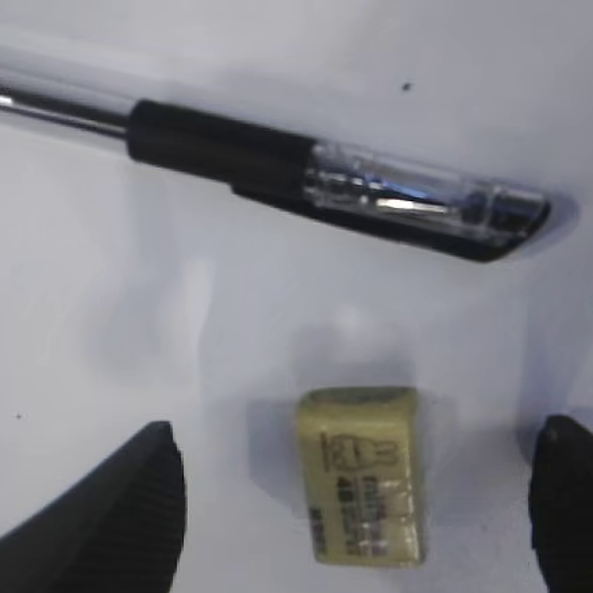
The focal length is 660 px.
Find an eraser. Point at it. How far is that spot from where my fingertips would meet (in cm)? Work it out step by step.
Where the fingertips would meet: pixel (352, 436), depth ≈ 12.1 cm
Eraser: pixel (364, 472), depth ≈ 11.9 cm
Ahead = object depth - fingertip depth = 11.9 - 12.1 = -0.2 cm
Right of the fingertips ≈ 0.2 cm
Down from the fingertips ≈ 0.6 cm
Distance = sqrt(ahead^2 + right^2 + down^2) = sqrt((-0.2)^2 + 0.2^2 + 0.6^2) = 0.7 cm
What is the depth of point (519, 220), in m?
0.103
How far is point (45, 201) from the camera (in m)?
0.125
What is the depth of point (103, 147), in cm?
11.9
